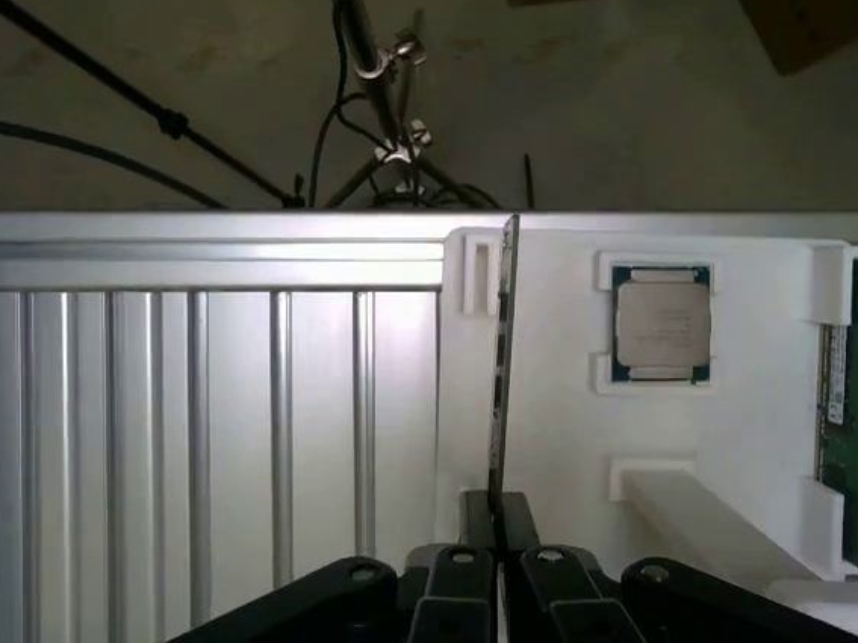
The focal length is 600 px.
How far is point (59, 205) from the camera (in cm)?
109.3
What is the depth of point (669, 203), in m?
1.13
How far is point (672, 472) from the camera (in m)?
0.27
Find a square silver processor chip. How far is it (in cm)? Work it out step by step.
Pixel: (660, 316)
Edge pixels: (662, 268), (662, 380)
Span in pixels = 380 − 268 = 112 px
Physical span ≈ 5.0 cm
Depth = focal length × physical span / span in pixels = 600 × 5.0 / 112 = 26.8 cm
